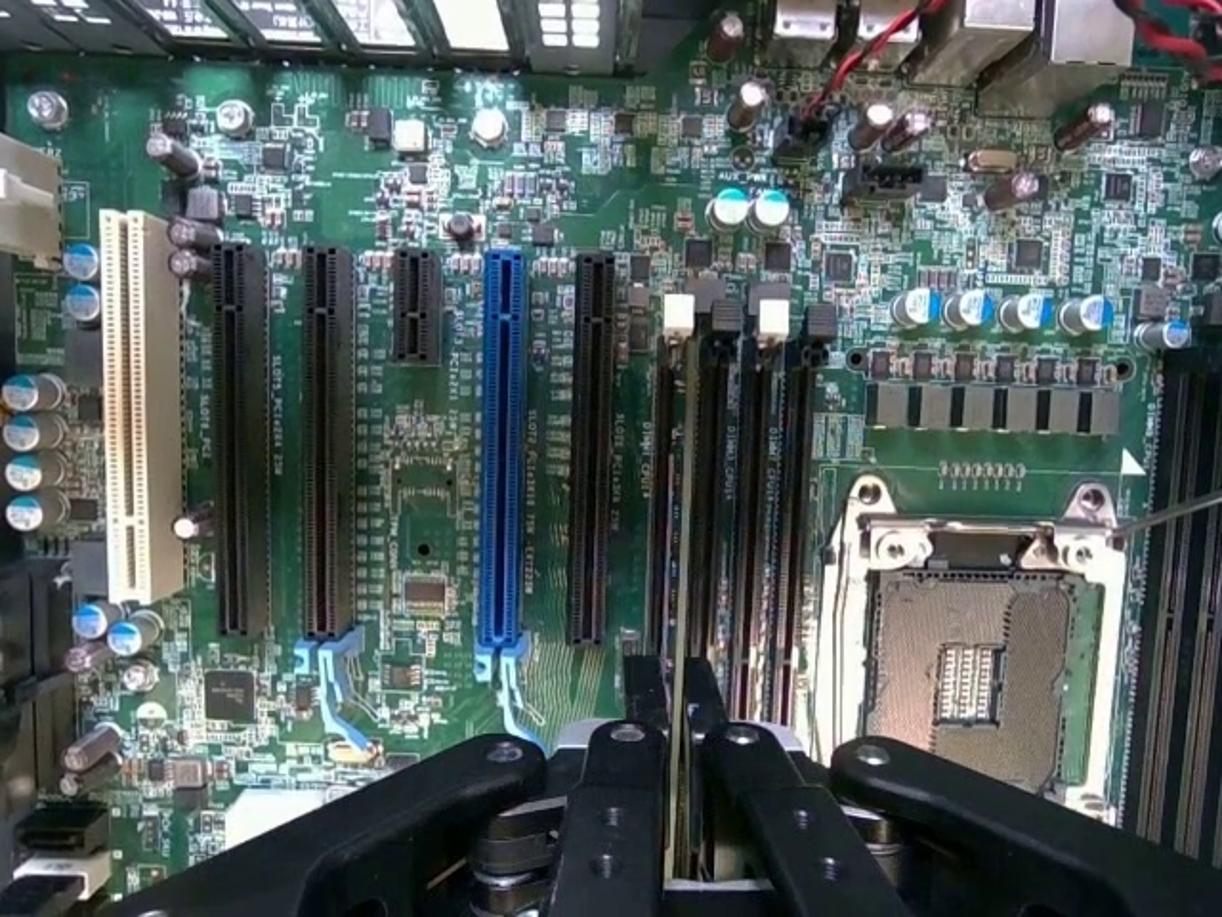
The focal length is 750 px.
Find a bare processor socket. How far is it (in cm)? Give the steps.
Position in the image: (976, 671)
Endpoints: (815, 632), (1121, 651)
Span in the image = √((1121 - 815)² + (651 - 632)²) = 307 px
True span ≈ 7.9 cm
Depth = focal length · true span / span in the image = 750 · 7.9 / 307 = 19.3 cm
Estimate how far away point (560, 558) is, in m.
0.182
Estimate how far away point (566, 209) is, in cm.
17.6
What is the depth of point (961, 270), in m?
0.179
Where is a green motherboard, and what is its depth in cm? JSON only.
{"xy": [421, 476], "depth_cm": 18.0}
